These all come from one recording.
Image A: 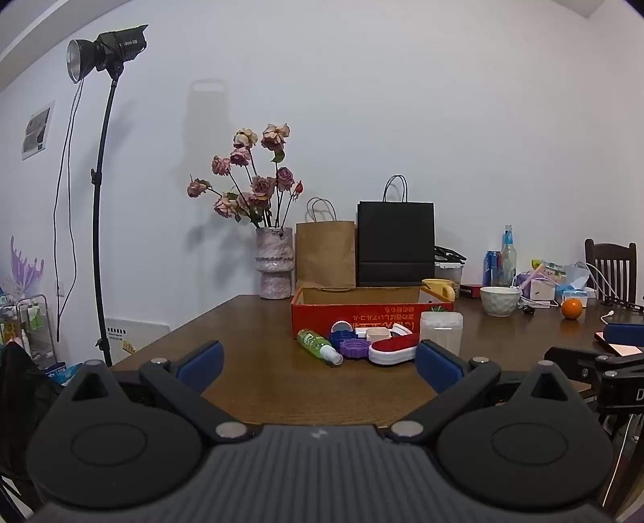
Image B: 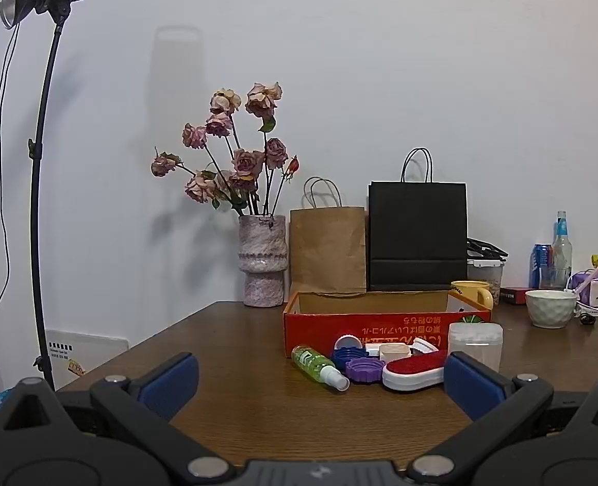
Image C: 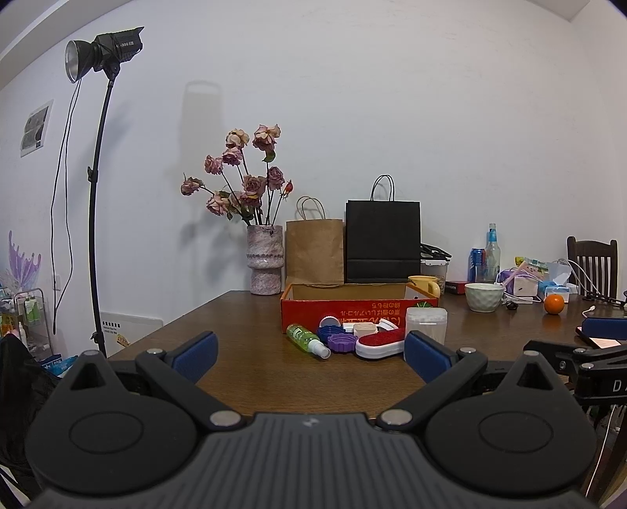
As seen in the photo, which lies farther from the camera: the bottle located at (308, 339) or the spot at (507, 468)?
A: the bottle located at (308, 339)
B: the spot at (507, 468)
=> A
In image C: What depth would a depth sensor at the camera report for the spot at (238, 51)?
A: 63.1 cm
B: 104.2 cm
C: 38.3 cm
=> B
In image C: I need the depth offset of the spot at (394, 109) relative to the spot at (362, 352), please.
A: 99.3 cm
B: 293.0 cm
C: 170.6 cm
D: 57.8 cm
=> D
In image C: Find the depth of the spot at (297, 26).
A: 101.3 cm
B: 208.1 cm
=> A
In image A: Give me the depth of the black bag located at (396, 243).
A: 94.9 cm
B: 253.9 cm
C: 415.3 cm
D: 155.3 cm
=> A
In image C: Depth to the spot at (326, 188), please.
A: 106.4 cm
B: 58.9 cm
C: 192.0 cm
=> A
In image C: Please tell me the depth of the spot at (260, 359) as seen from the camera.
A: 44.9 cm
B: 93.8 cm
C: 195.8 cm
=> A
